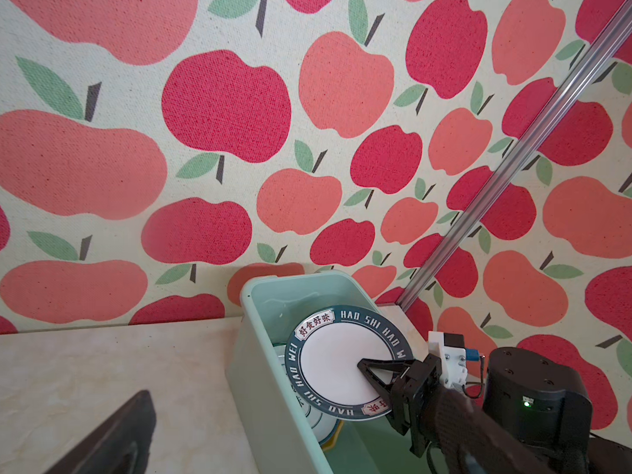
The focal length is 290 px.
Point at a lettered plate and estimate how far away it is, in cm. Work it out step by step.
Pixel: (342, 335)
Edge pixels: (323, 412), (367, 309)
Size in the image = sqrt((367 - 323)^2 + (412 - 309)^2) = 112 px
True size ≈ 16.7 cm
Distance from the camera = focal length * true size / size in the image = 290 * 16.7 / 112 = 43.2 cm
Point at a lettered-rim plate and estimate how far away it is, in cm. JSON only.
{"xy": [362, 316], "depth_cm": 47.2}
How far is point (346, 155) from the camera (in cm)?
55.1
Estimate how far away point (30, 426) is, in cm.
37.4
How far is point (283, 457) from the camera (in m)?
0.373
